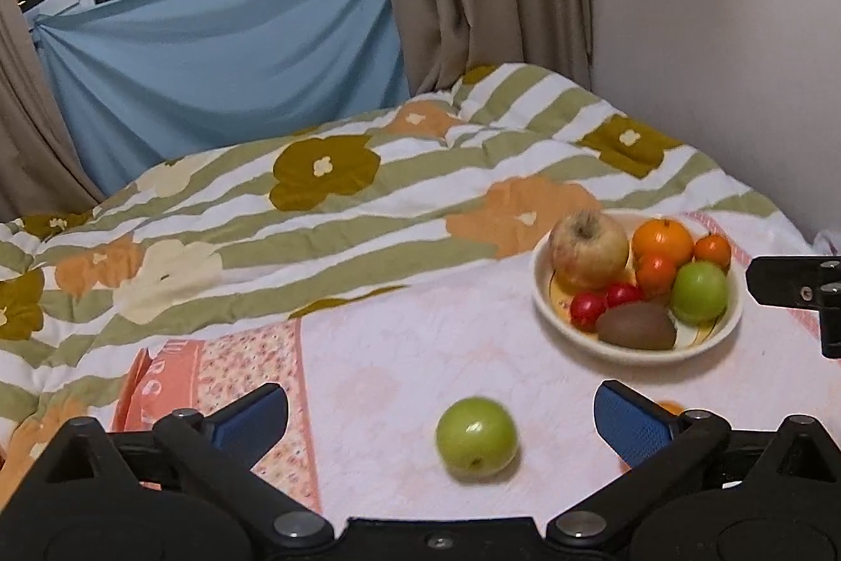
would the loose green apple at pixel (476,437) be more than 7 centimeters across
No.
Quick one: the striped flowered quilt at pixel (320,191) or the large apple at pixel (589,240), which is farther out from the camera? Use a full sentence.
Of the two, the large apple at pixel (589,240) and the striped flowered quilt at pixel (320,191), the farther is the striped flowered quilt.
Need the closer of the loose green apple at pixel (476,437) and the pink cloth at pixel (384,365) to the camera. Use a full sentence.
In the depth comparison of the loose green apple at pixel (476,437) and the pink cloth at pixel (384,365), the closer one is the loose green apple.
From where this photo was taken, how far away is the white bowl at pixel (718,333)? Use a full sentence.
The white bowl at pixel (718,333) is at a depth of 0.334 meters.
